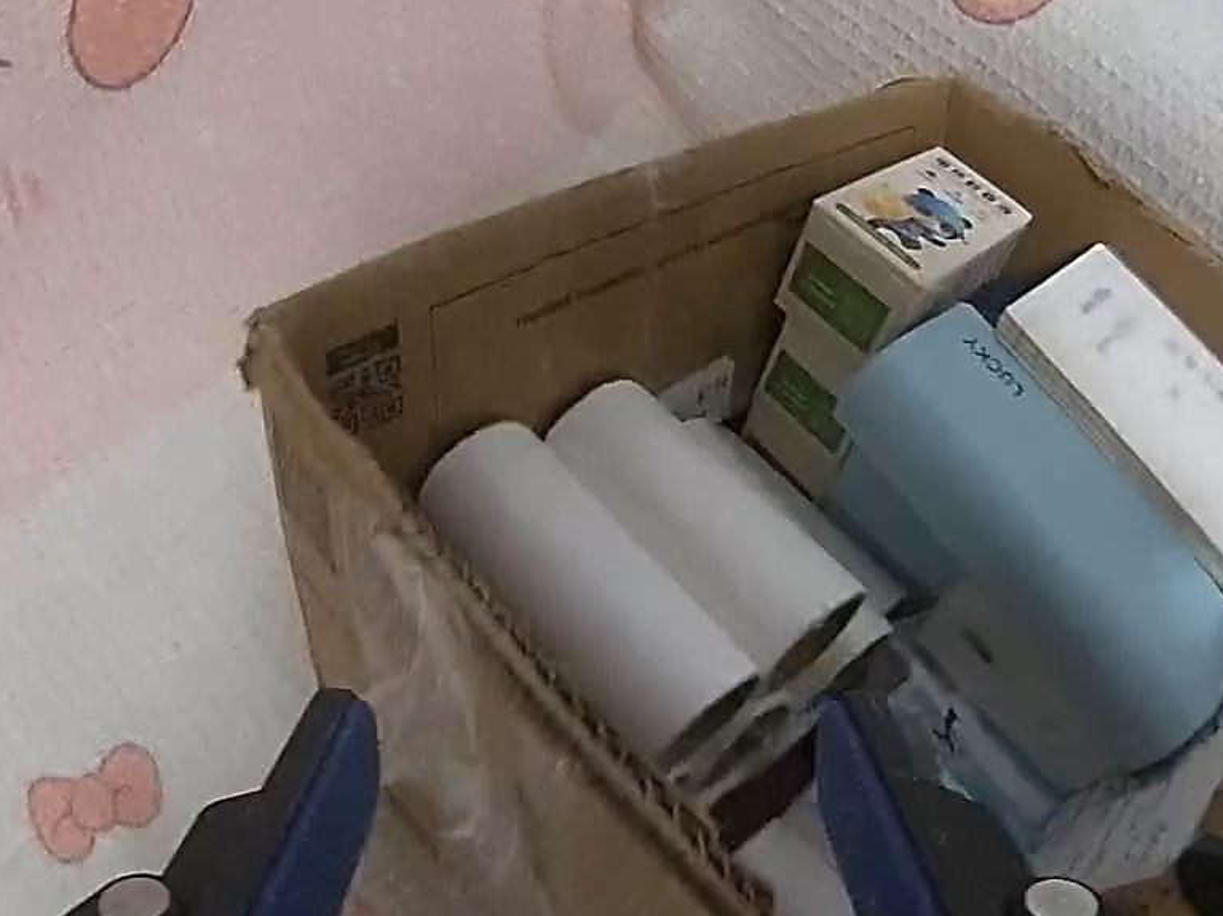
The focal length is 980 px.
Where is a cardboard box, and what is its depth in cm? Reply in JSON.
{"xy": [468, 316], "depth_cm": 25.0}
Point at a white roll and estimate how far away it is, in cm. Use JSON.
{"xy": [565, 568], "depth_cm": 25.6}
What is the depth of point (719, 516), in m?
0.28
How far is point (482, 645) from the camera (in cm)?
16.6
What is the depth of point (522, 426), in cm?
28.2
